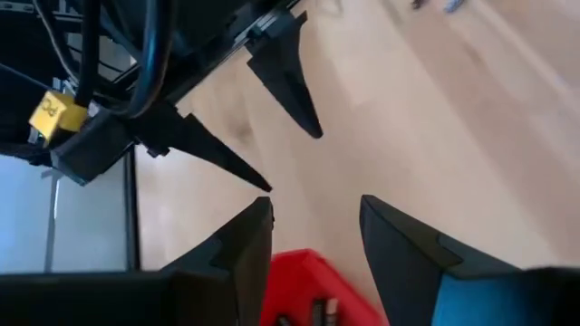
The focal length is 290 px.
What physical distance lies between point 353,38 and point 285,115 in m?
0.14

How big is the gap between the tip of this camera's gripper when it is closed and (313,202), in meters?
0.25

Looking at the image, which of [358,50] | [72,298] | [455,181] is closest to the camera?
[72,298]

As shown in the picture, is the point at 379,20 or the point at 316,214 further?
the point at 379,20

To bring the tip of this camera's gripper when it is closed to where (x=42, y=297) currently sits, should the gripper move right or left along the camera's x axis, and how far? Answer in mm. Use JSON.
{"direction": "left", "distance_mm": 39}

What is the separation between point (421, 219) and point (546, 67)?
0.20 metres

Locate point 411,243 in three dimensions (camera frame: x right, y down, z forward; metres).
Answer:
(0.030, 0.020, 0.072)

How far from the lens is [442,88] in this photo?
0.33 m

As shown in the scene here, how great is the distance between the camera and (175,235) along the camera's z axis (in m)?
0.43

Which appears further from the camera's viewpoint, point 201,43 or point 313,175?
point 313,175

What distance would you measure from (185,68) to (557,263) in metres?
0.33

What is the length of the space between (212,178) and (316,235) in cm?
18.3

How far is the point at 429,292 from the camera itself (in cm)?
6.5

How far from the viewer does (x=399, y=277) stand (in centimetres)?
7.8

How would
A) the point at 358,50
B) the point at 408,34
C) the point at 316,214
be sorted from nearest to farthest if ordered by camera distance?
the point at 316,214 → the point at 408,34 → the point at 358,50

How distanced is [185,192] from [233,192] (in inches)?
3.53

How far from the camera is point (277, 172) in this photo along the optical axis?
1.278 feet

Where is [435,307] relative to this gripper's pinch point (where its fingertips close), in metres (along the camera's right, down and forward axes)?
(0.021, 0.013, -0.046)

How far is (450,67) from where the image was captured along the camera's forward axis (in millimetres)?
337

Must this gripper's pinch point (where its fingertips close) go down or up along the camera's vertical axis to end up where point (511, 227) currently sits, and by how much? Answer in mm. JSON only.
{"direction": "down", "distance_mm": 41}

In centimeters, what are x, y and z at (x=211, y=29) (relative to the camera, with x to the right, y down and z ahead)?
(-4.1, -7.1, 15.6)

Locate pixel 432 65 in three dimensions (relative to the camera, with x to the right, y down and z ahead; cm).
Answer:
(17.0, -11.5, 34.7)

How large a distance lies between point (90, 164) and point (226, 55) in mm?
99

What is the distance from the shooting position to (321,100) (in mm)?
398

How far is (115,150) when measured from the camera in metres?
0.15

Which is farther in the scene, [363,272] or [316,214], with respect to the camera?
[316,214]

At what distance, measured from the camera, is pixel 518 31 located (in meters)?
0.32
